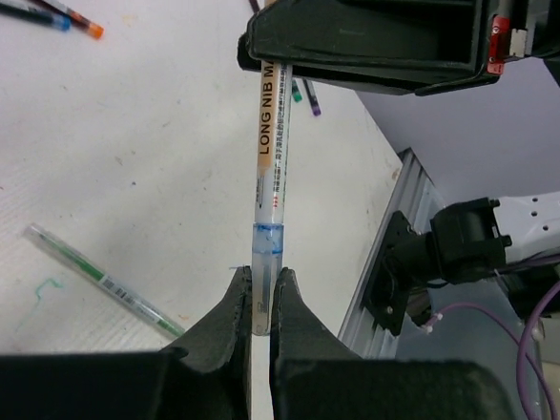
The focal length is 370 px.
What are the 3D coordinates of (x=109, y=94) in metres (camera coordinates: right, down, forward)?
(-0.139, -0.094, 0.307)

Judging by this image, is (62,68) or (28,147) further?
(62,68)

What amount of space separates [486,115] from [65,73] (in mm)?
626

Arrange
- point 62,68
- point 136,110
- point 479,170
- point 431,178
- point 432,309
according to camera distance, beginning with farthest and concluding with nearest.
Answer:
point 431,178 → point 479,170 → point 432,309 → point 136,110 → point 62,68

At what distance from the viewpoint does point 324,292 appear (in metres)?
0.406

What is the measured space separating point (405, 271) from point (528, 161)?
1.211 feet

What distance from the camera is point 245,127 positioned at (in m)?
0.410

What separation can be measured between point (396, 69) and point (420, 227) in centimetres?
53.7

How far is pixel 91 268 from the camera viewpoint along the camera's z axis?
24.7 cm

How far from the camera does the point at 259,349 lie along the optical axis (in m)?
0.076

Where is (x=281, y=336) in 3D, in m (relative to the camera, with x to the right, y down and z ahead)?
(0.000, 0.028, 0.082)

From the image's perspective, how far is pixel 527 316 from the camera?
2.697 feet

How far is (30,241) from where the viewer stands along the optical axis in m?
0.231

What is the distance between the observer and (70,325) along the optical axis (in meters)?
0.230

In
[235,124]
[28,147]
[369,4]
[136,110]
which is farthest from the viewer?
[235,124]

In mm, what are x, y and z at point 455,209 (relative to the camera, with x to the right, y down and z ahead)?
(208, -1, 431)

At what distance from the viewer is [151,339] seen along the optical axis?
260 millimetres

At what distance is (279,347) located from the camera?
0.075 m

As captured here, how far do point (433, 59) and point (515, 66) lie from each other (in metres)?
0.563

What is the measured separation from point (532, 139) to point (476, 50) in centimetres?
61.5

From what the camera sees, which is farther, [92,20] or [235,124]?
[235,124]

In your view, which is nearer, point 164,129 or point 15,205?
point 15,205

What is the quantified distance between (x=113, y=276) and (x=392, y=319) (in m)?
0.338
